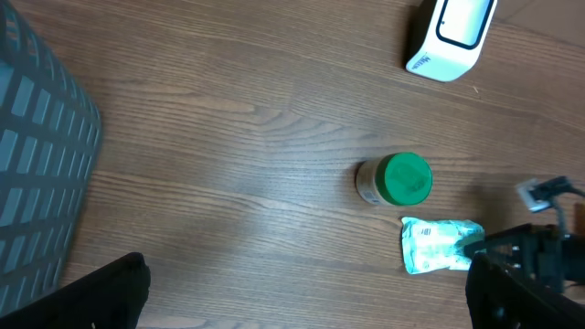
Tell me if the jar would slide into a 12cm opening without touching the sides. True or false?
True
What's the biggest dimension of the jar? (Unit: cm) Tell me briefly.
Roughly 9.8cm.
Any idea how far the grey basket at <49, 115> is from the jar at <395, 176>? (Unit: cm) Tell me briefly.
Somewhere around 33.6cm.
